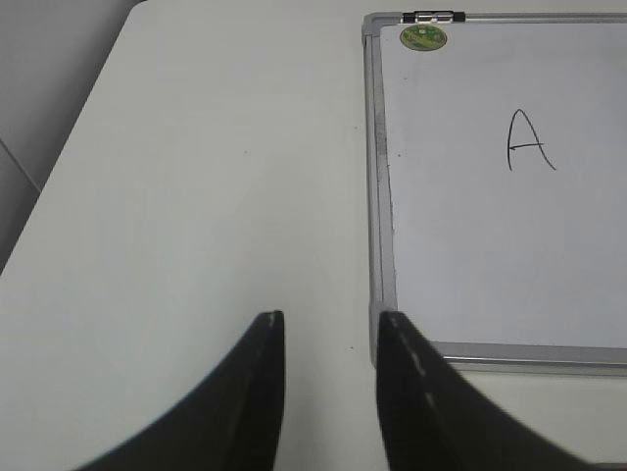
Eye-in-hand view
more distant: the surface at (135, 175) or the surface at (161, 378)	The surface at (135, 175).
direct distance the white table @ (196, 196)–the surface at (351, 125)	16.4 centimeters.
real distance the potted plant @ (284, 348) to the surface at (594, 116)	Not in the image.
